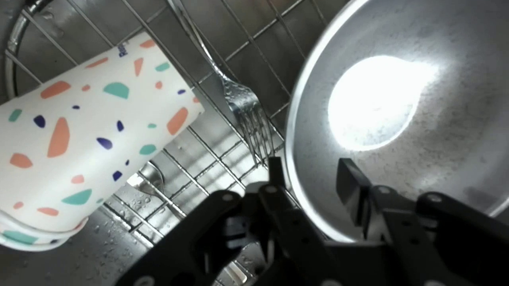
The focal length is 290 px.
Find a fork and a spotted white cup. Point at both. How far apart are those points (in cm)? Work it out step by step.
Fork: pixel (243, 99), depth ≈ 23.0 cm
Spotted white cup: pixel (103, 127), depth ≈ 14.7 cm
Difference in the image plane ≈ 7.2 cm
Depth difference = 23.0 - 14.7 = 8.3 cm
Distance = √(difference in the image plane² + depth difference²) = √(7.2² + 8.3²) = 11.0 cm
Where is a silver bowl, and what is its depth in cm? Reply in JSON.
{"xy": [445, 135], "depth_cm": 23.6}
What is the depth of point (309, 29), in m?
0.23
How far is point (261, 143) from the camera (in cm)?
25.2
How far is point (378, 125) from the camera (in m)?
0.25
